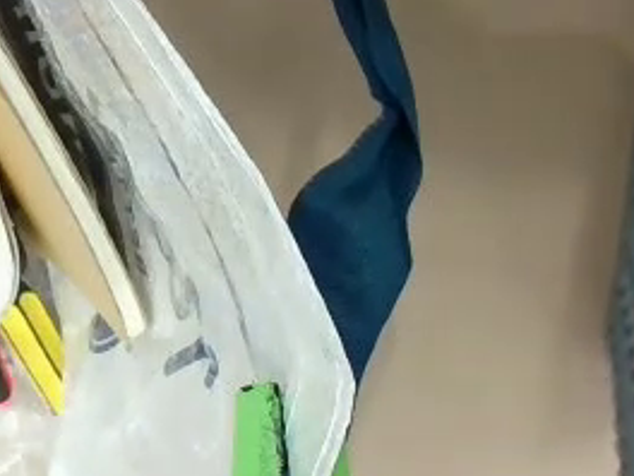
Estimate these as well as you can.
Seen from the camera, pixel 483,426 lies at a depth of 12.9 inches.
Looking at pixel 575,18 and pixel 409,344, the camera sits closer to pixel 575,18.
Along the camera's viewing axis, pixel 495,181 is 11.6 inches out.
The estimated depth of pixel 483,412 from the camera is 12.8 inches.
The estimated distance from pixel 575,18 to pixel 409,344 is 5.1 inches.
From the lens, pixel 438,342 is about 12.6 inches away.
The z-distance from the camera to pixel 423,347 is 12.7 inches.
